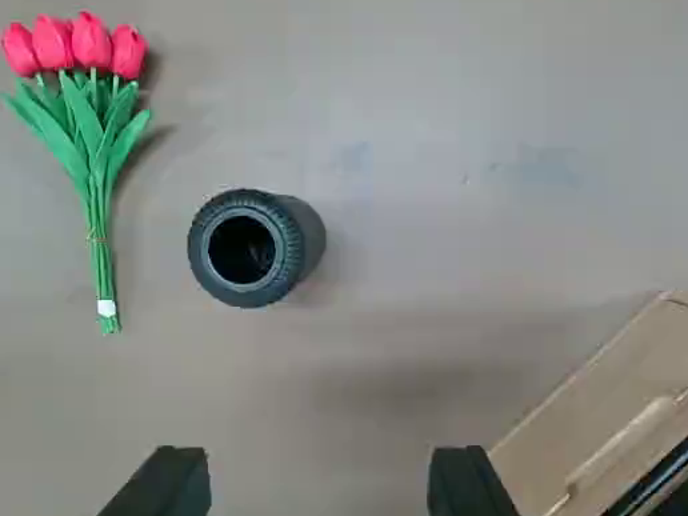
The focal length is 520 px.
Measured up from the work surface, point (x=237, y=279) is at 18.9cm.
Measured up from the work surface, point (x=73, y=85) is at 7.1cm.
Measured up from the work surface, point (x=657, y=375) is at 11.4cm.
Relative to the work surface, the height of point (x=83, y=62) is 7.5cm.
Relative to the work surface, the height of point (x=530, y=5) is 0.0cm.
